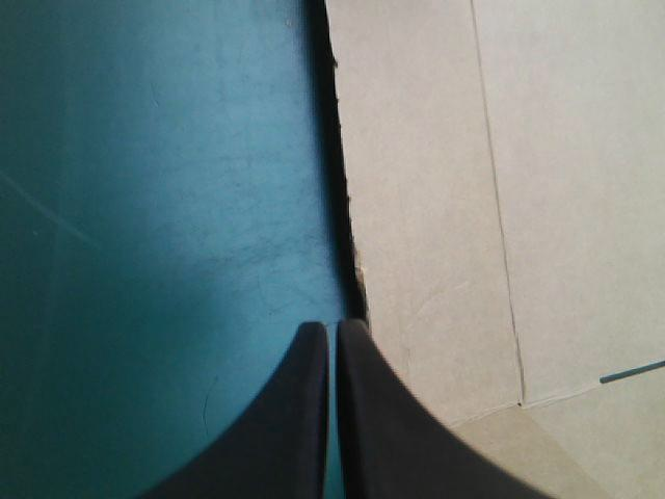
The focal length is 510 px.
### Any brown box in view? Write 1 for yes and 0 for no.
1

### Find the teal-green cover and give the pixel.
(157,208)

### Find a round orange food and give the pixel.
I can't see the round orange food here.

